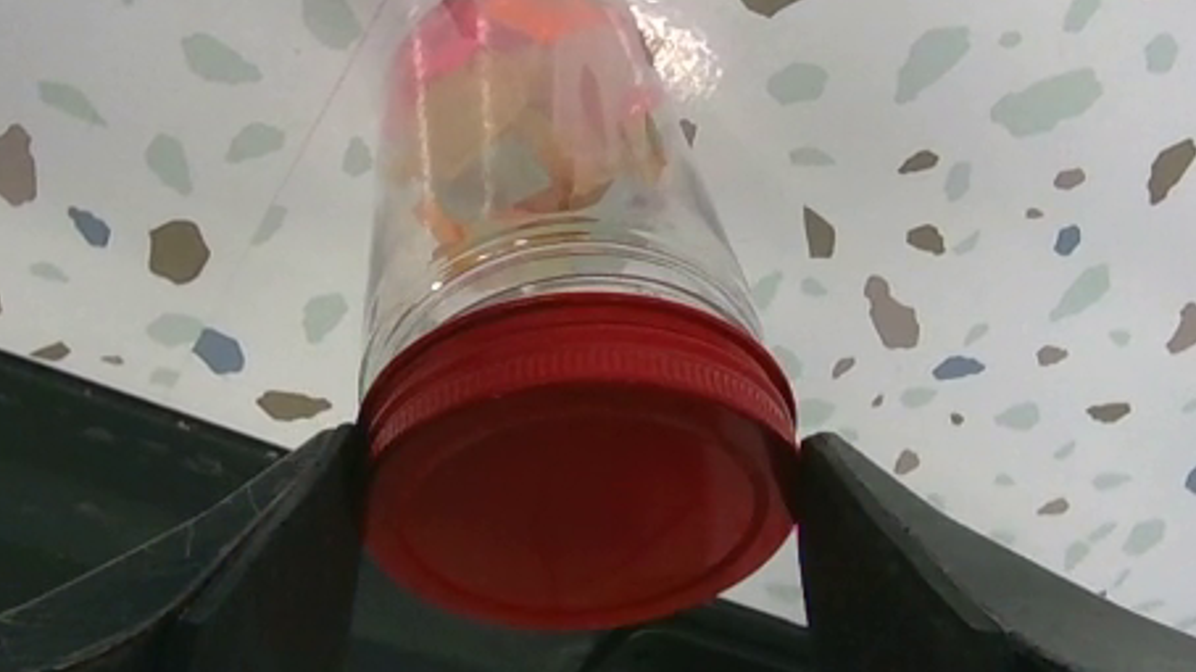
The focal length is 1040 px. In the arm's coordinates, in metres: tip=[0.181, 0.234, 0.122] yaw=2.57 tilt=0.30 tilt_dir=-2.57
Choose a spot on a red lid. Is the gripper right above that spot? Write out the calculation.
Red lid: pixel (583, 457)
Going straight down, the gripper lands at: (580, 454)
Gap right in the image ≈ 0.000 m
Gap up in the image ≈ 0.009 m
Image right, in the arm's axes = (cos(yaw), sin(yaw)) = (cos(2.57), sin(2.57)) = (-0.841, 0.541)
Image up, in the arm's axes = (-sin(yaw), cos(yaw)) = (-0.541, -0.841)
Move = gap right × image right + gap up × image up = 0.000 × (-0.841, 0.541) + 0.009 × (-0.541, -0.841) = (-0.005, -0.008) m
Target = tip + move = (0.181, 0.234) + (-0.005, -0.008) = (0.176, 0.226) m
Length of the move = √((-0.005)² + (-0.008)²) = 0.009 m
Lined up (within 0.02 m)? 0.009 < 0.02, so yes
